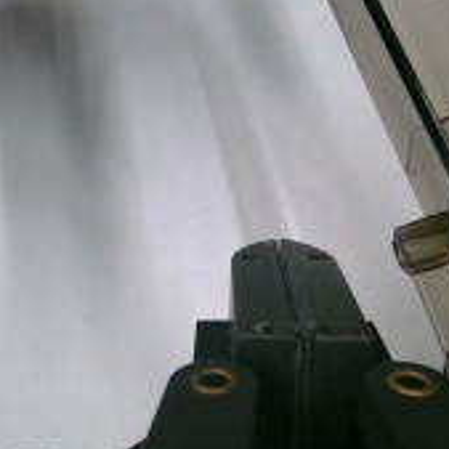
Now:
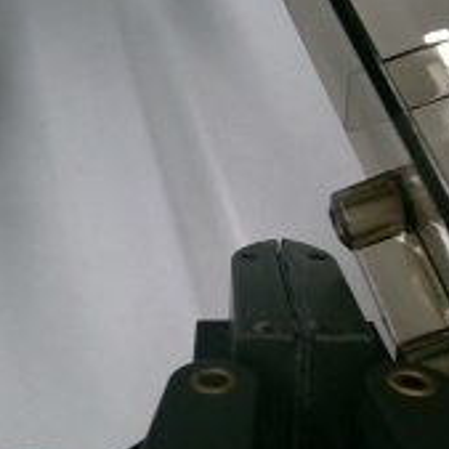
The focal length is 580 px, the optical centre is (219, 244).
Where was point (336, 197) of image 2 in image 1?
[398, 231]
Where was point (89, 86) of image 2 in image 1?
[172, 121]
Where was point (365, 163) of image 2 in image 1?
[422, 202]
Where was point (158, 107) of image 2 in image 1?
[233, 142]
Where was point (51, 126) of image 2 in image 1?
[139, 155]
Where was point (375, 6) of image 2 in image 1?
[432, 57]
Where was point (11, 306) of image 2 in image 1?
[101, 312]
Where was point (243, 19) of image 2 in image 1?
[311, 66]
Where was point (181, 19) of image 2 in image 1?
[256, 65]
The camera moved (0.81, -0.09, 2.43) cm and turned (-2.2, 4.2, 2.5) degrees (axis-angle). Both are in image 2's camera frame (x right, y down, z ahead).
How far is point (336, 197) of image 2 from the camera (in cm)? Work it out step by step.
Same point in image 1: (398, 231)
Lens distortion: small
Without the rotation = (398, 231) rotated by (2.2, -4.2, -2.5) degrees = (351, 202)
Shift in x = 351 - 336 = 15 px
Pixels from centre = 351 - 219 = 132 px
Depth = (focal length * move right - pixels from centre * move ahead) / shift = (580 * 0.81 - 132 * 2.43) / 15 = (469.8 - 320.76) / 15 = 149.04 / 15 = 9.9 cm
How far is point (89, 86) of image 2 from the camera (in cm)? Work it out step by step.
Same point in image 1: (172, 121)
Lens distortion: small
Without the rotation = (172, 121) rotated by (2.2, -4.2, -2.5) degrees = (122, 99)
Shift in x = 122 - 89 = 33 px
Pixels from centre = 122 - 219 = -97 px
Depth = (focal length * move right - pixels from centre * move ahead) / shift = (580 * 0.81 - (-97) * 2.43) / 33 = (469.8 - (-235.71)) / 33 = 705.51 / 33 = 21.4 cm
